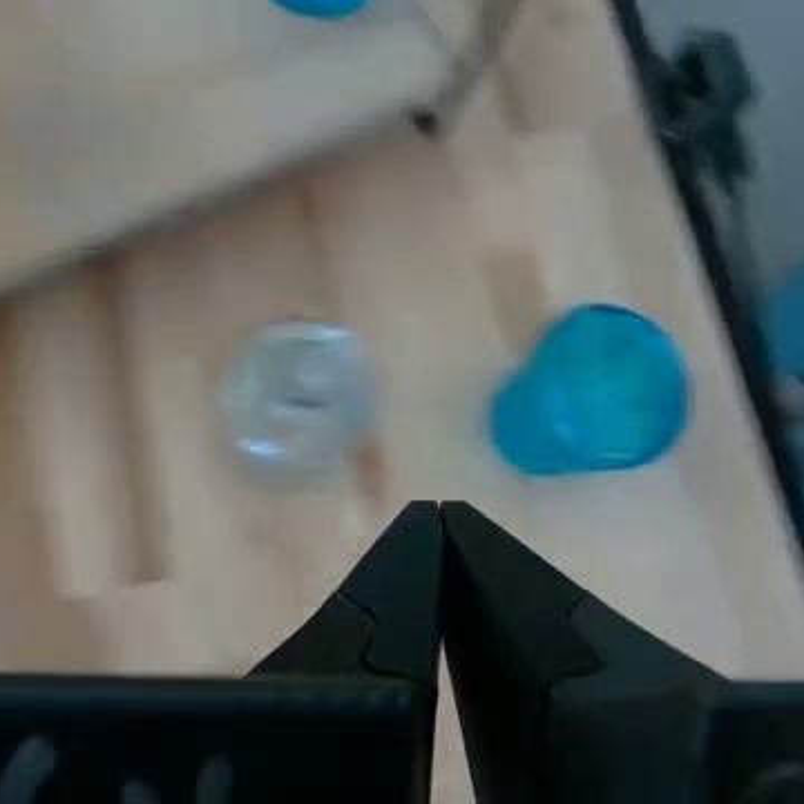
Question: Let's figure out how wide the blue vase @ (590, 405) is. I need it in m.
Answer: about 0.08 m

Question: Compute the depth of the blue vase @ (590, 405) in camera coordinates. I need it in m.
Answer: about 0.29 m

